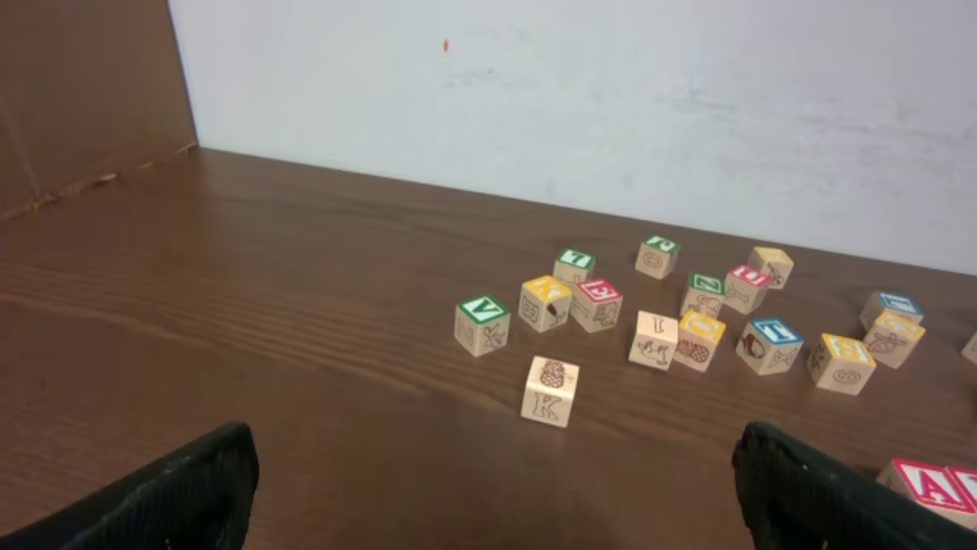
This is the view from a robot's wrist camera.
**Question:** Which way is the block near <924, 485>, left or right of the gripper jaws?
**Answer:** Confirmed: right.

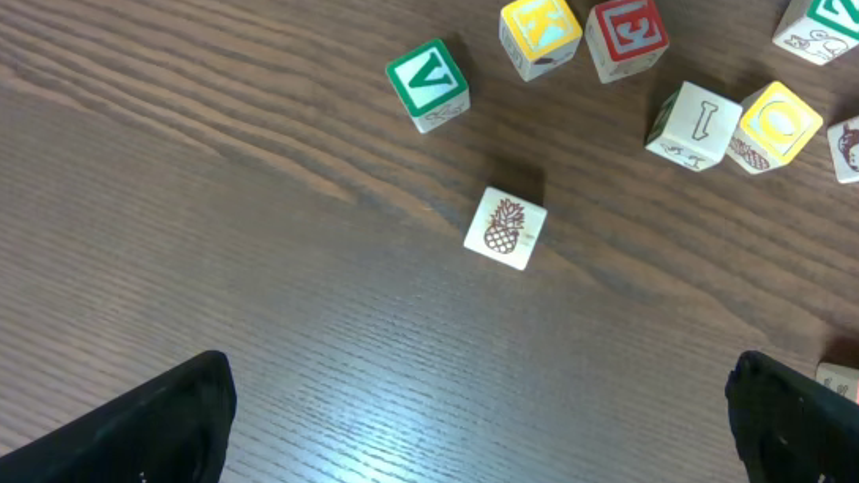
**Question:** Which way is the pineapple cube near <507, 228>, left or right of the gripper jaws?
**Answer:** Confirmed: right.

